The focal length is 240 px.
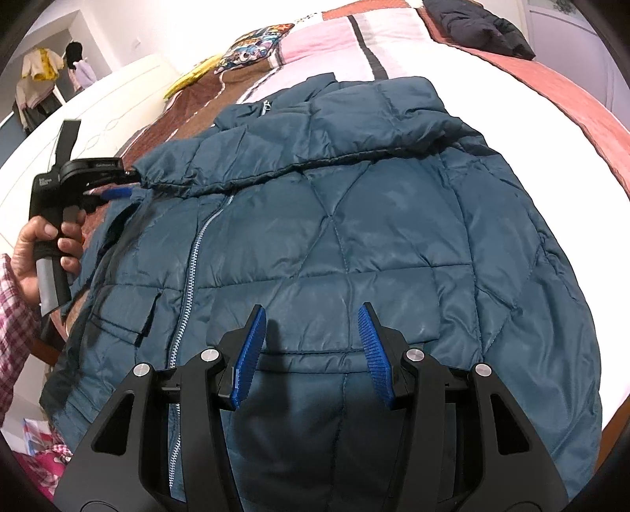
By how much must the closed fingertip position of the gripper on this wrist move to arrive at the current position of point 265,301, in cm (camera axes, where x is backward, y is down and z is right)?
(-1.9, -0.5, -3.0)

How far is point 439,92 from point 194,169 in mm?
370

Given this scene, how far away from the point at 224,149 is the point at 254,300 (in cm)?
19.7

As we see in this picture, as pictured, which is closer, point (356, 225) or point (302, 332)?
point (302, 332)

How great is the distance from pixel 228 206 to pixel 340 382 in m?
0.181

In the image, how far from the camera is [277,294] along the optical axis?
14.8cm

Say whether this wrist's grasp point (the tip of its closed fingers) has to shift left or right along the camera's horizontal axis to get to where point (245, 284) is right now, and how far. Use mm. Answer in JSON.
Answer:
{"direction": "left", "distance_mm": 46}

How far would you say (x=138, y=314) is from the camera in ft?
0.558

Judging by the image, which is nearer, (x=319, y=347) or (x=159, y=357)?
(x=319, y=347)

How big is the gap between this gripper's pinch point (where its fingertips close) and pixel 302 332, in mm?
12

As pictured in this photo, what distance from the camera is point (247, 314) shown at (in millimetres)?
145

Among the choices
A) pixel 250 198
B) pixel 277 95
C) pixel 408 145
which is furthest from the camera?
pixel 277 95

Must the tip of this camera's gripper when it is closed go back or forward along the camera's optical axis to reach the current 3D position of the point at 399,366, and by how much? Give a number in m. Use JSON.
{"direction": "back", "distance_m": 0.057}

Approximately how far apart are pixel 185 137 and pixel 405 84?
1.941ft

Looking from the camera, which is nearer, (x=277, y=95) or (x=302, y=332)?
(x=302, y=332)

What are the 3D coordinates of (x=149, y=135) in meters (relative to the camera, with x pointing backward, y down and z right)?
(-0.797, -0.519, -0.725)

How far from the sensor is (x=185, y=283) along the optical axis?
180mm

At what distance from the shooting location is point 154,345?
15.6 centimetres

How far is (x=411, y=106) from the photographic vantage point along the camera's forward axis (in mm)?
188

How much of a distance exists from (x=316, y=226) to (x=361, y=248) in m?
0.038

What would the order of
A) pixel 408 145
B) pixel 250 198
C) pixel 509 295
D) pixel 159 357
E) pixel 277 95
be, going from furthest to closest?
pixel 277 95 → pixel 250 198 → pixel 408 145 → pixel 159 357 → pixel 509 295

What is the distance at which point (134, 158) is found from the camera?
706mm

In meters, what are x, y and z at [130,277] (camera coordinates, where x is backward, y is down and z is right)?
(-0.205, 0.029, -0.197)

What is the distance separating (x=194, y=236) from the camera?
205 mm

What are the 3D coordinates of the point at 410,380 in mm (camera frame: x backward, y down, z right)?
(-66, 43, 33)

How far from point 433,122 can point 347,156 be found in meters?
0.086

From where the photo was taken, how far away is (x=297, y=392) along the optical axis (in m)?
0.115
